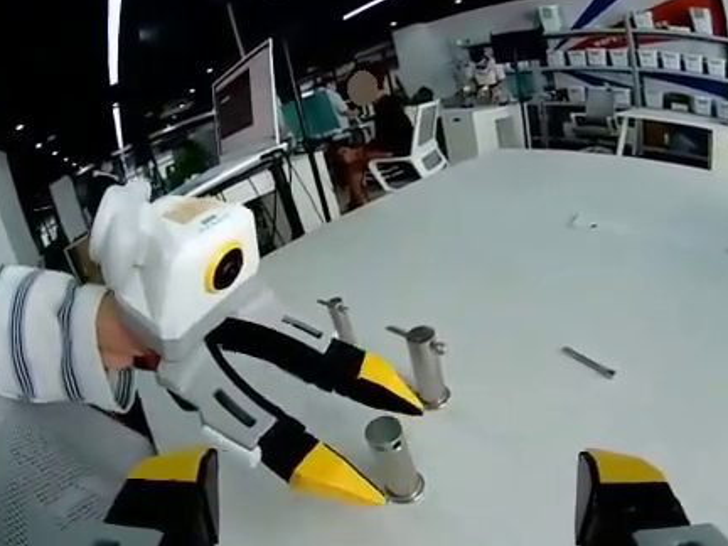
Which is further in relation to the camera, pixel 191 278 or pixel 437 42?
pixel 437 42

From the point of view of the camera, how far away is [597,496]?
0.064 metres

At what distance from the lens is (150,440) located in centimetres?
29.1

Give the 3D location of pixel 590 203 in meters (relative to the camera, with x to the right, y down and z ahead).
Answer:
(0.393, -0.130, 0.528)

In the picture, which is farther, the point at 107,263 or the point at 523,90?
the point at 523,90

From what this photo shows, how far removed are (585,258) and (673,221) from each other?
0.229 meters

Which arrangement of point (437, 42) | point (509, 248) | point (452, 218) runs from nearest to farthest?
point (509, 248) < point (452, 218) < point (437, 42)

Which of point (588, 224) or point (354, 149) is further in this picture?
point (354, 149)

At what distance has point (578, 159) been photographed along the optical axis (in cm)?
81.5

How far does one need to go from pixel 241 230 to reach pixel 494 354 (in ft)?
0.744

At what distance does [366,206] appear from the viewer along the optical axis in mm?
774

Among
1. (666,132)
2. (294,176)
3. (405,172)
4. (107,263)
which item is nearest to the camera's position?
(107,263)

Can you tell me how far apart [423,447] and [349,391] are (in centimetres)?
7.3

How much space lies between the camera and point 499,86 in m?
3.712

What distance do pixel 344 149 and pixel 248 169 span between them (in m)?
1.829

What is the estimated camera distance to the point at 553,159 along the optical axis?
2.812 ft

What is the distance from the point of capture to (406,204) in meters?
0.724

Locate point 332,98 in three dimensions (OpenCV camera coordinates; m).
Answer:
(-0.184, -0.998, 1.869)

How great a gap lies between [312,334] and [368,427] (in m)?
0.067

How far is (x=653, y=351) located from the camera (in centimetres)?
22.3

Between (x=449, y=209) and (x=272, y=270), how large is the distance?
1.090 ft

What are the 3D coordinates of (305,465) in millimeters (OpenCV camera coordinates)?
(-28, 89, 147)

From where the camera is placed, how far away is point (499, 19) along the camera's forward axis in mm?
4264
